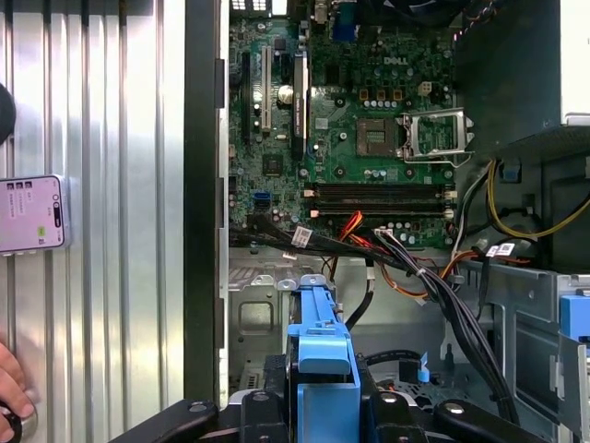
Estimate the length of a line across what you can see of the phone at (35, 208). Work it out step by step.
True size ≈ 7.6 cm
Opposite edges: (35, 176), (35, 249)
Size in pixels = 249 - 176 = 73 px
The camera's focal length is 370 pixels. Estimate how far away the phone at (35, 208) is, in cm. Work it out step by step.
Distance = focal length × true size / size in pixels = 370 × 7.6 / 73 = 38.5 cm
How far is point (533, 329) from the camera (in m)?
0.273
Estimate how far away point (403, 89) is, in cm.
39.1
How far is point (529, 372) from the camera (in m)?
0.278
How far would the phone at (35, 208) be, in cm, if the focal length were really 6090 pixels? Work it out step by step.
Distance = focal length × true size / size in pixels = 6090 × 7.6 / 73 = 634.0 cm
